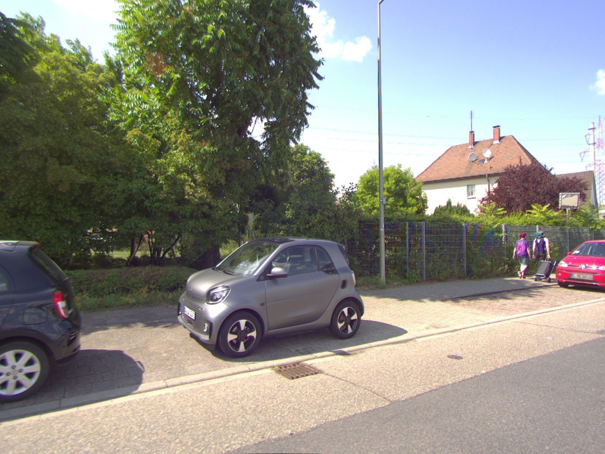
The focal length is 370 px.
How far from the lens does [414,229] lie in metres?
13.0

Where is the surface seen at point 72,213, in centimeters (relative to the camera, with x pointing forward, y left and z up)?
(922, 588, 33)

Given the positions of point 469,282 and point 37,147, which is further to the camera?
point 469,282

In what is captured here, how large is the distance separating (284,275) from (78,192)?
276 inches

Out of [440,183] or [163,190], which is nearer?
[163,190]

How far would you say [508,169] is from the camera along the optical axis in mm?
33992

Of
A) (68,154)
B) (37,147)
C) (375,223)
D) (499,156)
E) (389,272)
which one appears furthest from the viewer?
(499,156)

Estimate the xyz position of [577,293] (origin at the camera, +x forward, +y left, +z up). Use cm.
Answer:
(1056, -750, -175)

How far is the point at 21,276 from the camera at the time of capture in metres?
3.66

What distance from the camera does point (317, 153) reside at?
5088 centimetres

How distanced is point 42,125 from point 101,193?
1888 mm

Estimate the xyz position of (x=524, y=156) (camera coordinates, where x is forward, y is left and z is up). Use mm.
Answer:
(34314, -19731, 6060)

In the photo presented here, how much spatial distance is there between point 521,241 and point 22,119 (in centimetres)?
1540

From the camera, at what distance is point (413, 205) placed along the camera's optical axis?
3138 cm

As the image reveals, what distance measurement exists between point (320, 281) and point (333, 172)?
148 feet

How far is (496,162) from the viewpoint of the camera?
1395 inches

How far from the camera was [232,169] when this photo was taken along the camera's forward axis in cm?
1175

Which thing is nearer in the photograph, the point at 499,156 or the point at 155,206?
the point at 155,206

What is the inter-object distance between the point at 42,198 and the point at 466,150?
38702 mm

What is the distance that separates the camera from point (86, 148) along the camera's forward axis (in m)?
9.35

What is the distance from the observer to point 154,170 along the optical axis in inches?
349

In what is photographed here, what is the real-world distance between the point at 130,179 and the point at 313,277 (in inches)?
230

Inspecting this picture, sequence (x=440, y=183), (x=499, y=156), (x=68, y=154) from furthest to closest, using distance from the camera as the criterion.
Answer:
(x=440, y=183) > (x=499, y=156) > (x=68, y=154)
